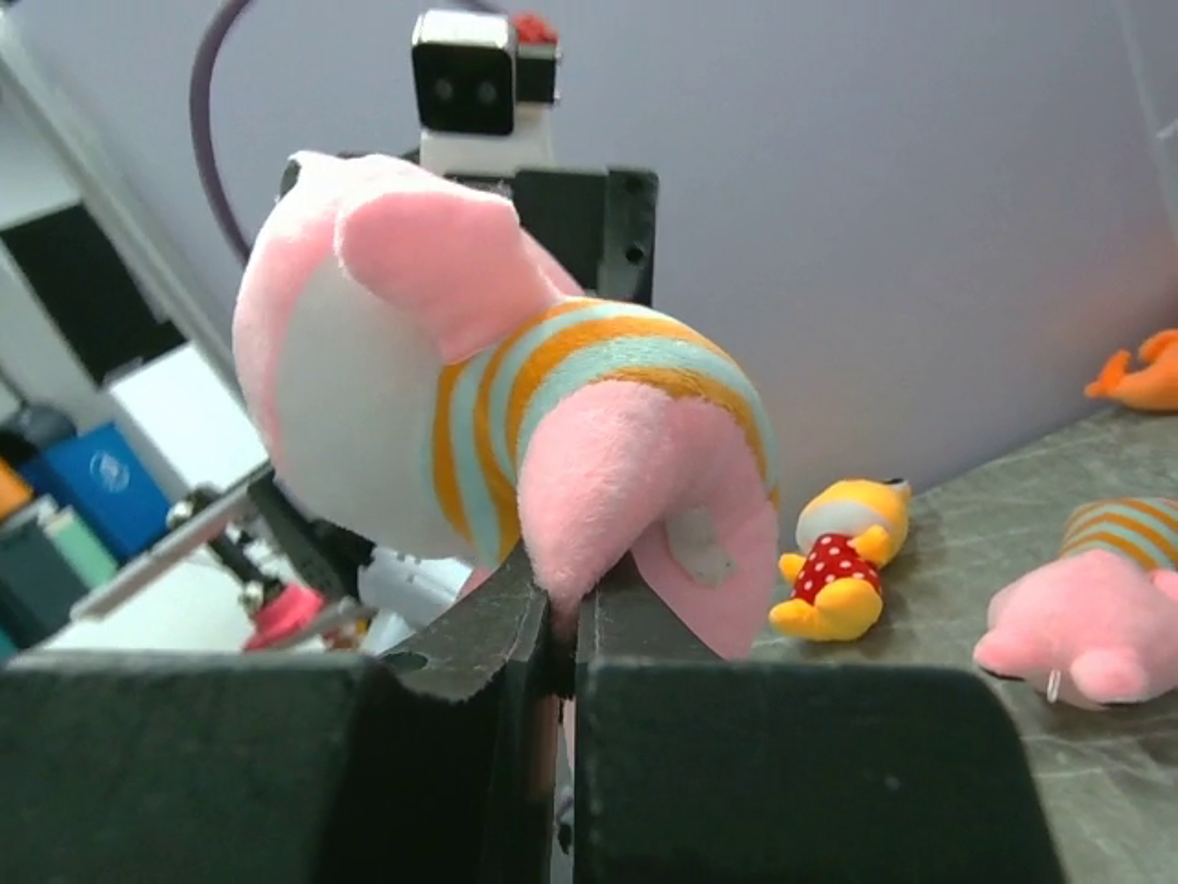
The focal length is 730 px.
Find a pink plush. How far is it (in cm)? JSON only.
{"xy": [1086, 627], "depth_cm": 44.2}
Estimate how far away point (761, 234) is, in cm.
73.5
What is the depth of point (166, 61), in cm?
69.7
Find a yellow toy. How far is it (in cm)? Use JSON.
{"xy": [853, 529], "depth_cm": 67.1}
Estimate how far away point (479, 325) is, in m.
0.152
